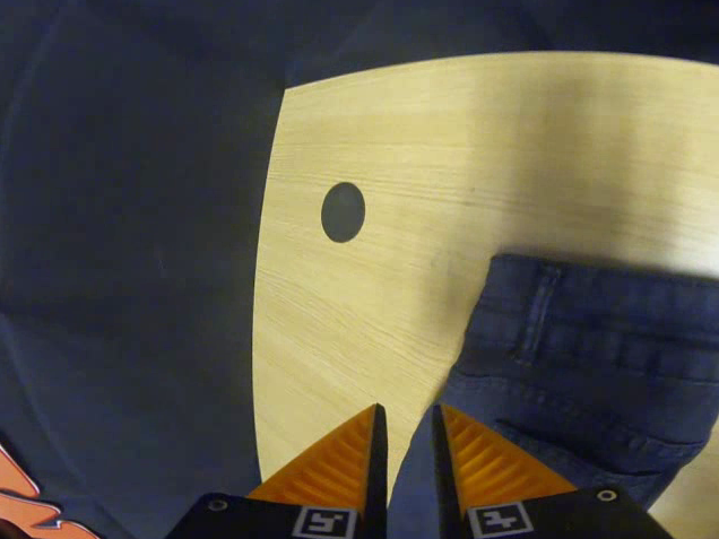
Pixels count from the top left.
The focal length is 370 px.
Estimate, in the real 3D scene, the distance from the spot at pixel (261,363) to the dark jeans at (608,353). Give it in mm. That's roughly 383 mm.
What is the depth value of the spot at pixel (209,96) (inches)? I'd estimate 12.6 in.
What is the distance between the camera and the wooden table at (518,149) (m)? 0.203 m or so.
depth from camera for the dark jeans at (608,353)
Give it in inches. The depth is 6.2 in.
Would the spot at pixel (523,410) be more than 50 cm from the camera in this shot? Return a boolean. false
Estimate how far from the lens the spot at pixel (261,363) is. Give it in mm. I'd estimate 431 mm.
